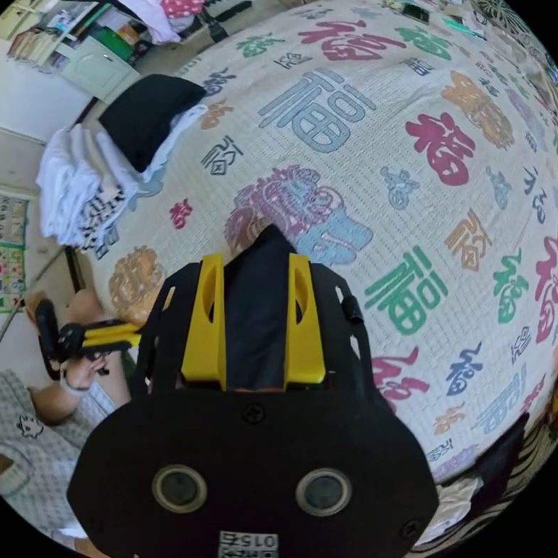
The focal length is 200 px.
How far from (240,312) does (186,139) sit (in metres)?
0.247

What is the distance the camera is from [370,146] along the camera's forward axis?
0.184 metres

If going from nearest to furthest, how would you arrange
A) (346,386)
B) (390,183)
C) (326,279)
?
(346,386) < (326,279) < (390,183)

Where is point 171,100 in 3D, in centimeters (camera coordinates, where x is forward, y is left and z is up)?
(18.9, 15.3, 26.4)

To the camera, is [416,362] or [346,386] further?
[416,362]

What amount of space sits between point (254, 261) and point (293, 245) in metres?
0.045

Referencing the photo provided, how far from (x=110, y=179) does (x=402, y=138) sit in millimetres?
436

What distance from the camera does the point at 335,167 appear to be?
19.3 cm

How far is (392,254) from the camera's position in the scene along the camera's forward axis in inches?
7.62

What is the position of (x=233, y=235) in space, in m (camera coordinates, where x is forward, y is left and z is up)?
(0.220, 0.052, 0.049)

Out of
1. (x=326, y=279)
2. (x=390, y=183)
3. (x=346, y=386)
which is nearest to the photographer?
(x=346, y=386)

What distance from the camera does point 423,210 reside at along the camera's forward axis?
0.598ft

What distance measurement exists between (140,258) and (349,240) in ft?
0.923

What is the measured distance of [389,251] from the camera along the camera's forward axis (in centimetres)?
19.4

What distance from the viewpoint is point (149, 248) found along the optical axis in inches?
9.51

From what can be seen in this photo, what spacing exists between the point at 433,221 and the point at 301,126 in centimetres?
18.8

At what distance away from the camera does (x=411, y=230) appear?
187 millimetres

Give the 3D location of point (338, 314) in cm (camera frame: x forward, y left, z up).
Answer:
(8.4, -2.6, -1.5)

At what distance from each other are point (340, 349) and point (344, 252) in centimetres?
14.9

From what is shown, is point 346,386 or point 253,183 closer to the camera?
point 346,386

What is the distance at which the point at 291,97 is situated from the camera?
0.188m

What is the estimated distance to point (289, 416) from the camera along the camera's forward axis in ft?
0.157

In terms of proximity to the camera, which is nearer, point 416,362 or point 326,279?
point 326,279
